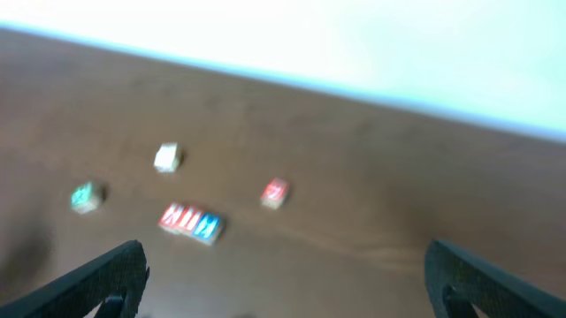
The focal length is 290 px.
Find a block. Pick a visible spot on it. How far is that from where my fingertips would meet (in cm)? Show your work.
Where the fingertips would meet: at (279, 262), depth ≈ 9.5 cm
Block: at (276, 193), depth ≈ 48.8 cm
Forward = object depth - fingertip depth = 48.8 - 9.5 = 39.3 cm
Right of the fingertips ≈ -0.7 cm
Down from the fingertips ≈ 2.5 cm
Total distance = √(forward² + right² + down²) = √(39.3² + (-0.7)² + 2.5²) = 39.4 cm
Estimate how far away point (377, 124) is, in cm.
60.7
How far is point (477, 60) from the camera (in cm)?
52.8
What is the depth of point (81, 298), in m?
0.070
